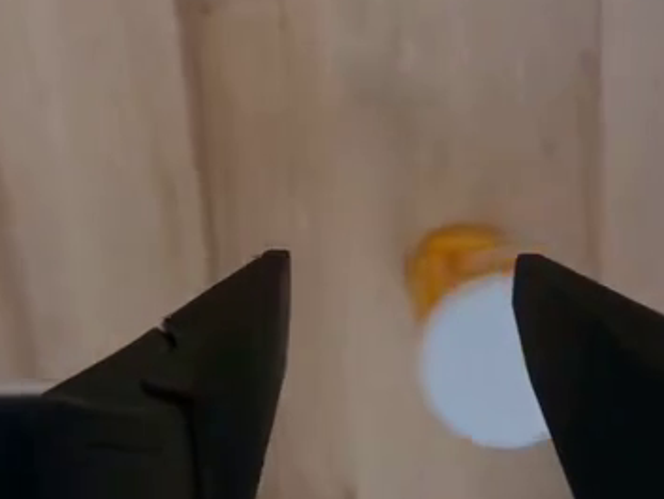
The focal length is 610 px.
To face the white-capped medicine bottle located at <480, 358> head-on, the hand should translate 2.4 centimetres right and 4.7 centimetres down.
Ignoring sideways offset, the white-capped medicine bottle located at <480, 358> is ahead of the fingertips along the gripper's pointing direction by 4.3 centimetres.
